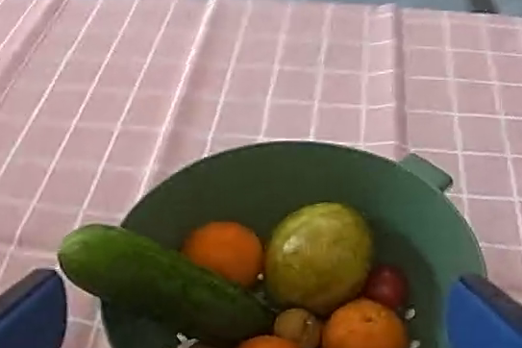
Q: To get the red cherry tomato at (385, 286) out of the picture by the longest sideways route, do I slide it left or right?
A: Left.
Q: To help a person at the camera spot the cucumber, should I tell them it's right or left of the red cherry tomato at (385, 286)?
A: Left.
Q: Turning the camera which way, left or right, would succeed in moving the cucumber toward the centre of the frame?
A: Left.
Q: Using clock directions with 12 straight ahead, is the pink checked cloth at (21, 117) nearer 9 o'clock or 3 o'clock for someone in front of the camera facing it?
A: 3 o'clock.
